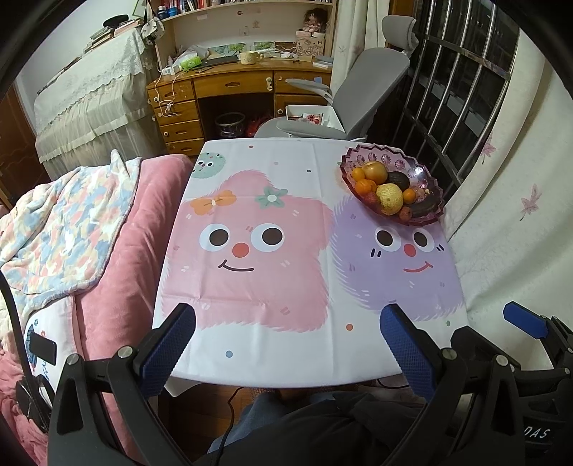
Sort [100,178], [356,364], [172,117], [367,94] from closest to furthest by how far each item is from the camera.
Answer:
[356,364]
[367,94]
[100,178]
[172,117]

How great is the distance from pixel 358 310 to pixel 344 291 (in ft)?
0.146

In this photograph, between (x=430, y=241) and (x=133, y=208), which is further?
(x=133, y=208)

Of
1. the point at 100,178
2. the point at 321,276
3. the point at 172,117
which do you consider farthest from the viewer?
the point at 172,117

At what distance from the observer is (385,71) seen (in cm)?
53.8

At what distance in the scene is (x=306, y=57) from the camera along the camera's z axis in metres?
1.104

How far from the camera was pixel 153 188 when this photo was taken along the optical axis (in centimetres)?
70.2

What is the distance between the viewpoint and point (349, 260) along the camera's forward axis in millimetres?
427

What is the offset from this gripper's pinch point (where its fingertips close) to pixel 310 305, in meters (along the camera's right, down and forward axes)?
(0.045, 0.075, 0.250)

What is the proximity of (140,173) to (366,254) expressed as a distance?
900mm

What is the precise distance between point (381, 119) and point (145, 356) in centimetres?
120.0

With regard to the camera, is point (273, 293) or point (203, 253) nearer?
point (273, 293)

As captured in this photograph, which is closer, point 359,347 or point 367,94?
point 359,347

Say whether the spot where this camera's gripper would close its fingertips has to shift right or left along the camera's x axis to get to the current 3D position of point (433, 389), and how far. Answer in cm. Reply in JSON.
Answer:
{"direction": "right", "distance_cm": 5.5}

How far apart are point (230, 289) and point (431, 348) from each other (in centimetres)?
36.5

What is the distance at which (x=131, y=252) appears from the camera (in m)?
0.573

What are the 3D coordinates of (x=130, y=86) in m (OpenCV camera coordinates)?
(-1.006, -1.019, 0.885)

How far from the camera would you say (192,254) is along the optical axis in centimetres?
42.8

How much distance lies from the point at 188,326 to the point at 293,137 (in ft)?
2.163

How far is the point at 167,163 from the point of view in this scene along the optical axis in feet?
2.534

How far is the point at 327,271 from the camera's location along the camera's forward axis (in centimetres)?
41.4

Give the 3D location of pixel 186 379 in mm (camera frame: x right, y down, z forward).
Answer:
(-175, 238, 305)

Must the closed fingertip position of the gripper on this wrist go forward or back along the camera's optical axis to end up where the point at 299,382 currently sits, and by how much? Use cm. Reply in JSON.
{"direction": "forward", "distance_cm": 18.1}

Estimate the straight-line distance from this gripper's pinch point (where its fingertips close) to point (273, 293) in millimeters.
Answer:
267

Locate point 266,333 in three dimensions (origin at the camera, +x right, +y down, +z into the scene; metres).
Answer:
(-0.033, 0.153, 0.354)

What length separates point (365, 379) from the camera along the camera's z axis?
1.021ft

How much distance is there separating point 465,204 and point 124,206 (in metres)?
1.045
